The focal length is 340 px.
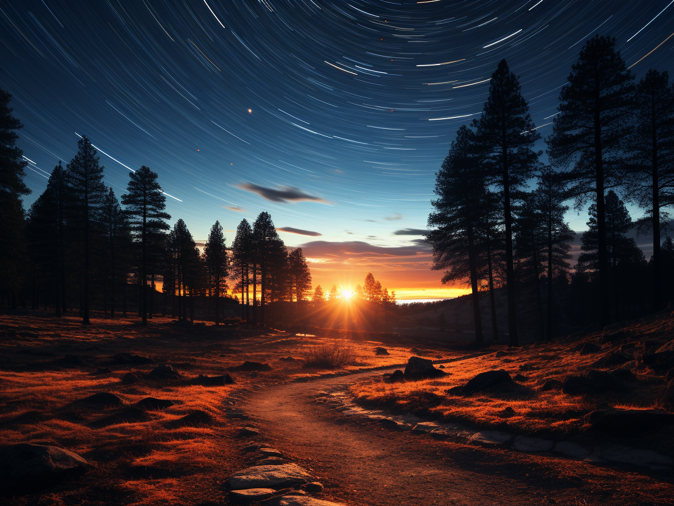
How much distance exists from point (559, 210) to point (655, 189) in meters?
12.8

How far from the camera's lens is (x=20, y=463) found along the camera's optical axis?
483cm

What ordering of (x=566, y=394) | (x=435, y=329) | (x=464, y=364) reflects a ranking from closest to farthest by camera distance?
1. (x=566, y=394)
2. (x=464, y=364)
3. (x=435, y=329)

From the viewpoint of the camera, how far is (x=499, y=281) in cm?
2694

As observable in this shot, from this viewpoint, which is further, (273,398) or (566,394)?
(273,398)

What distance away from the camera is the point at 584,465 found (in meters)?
5.56

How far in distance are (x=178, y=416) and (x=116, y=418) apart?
1513mm

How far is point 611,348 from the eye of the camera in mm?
12090

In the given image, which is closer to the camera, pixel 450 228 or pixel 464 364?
pixel 464 364

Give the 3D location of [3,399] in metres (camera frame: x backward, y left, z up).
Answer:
(-9.58, 9.67, -4.26)

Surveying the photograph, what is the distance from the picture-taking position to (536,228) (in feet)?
107

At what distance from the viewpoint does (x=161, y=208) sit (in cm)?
3593

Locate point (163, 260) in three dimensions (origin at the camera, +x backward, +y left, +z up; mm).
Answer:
(-38085, 19684, -891)

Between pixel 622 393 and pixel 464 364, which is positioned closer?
pixel 622 393

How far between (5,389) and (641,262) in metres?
83.3

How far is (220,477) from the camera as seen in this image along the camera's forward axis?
5808mm

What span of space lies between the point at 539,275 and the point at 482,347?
14.7m

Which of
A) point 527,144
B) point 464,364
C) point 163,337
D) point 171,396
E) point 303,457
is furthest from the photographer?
point 163,337

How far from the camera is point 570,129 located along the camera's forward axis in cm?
1865

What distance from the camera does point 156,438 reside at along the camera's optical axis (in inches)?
295

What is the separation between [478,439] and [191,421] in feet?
23.4

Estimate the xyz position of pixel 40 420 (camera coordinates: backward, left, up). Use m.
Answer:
(-8.16, 7.30, -4.12)

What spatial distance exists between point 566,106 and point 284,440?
2061cm
